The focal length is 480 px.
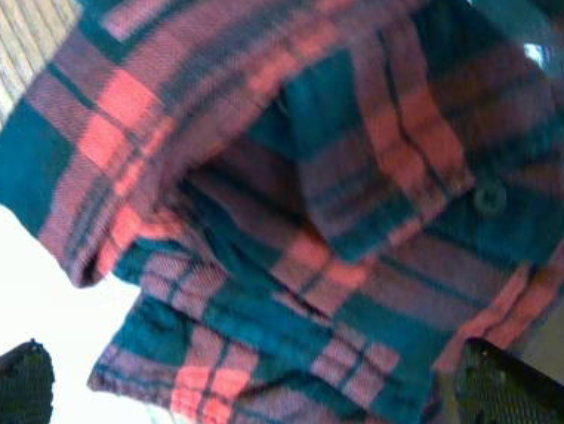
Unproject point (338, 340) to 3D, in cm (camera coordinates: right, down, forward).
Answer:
(2.0, 4.6, 17.8)

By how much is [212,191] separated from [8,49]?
99 mm

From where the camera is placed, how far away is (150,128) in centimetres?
13.1

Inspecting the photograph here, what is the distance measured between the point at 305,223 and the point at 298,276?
1.8cm

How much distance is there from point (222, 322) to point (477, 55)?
12.4 centimetres

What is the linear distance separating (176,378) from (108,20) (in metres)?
0.131

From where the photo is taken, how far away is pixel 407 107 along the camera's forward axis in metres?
0.153

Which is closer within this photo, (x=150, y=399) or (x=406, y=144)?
(x=406, y=144)

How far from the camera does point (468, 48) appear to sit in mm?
152

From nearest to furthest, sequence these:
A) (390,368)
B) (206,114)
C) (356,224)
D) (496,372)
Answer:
(496,372) < (206,114) < (356,224) < (390,368)

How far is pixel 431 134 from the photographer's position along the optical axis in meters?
0.157

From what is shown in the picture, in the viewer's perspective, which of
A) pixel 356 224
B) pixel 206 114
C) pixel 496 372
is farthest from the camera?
pixel 356 224

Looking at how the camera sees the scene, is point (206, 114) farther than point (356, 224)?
No

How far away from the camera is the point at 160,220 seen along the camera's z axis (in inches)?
5.65

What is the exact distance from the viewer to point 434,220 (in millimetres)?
162

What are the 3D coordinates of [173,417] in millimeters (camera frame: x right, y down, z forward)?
(-46, 87, 203)

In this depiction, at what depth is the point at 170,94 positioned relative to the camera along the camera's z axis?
0.422ft

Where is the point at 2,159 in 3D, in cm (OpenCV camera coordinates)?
(-9.4, -1.8, 15.3)

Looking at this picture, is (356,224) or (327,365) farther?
(327,365)

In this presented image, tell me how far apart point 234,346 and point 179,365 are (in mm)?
23

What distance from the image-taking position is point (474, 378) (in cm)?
8.6

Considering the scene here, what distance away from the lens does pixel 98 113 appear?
13.6 centimetres

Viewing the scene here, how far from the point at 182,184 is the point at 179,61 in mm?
38
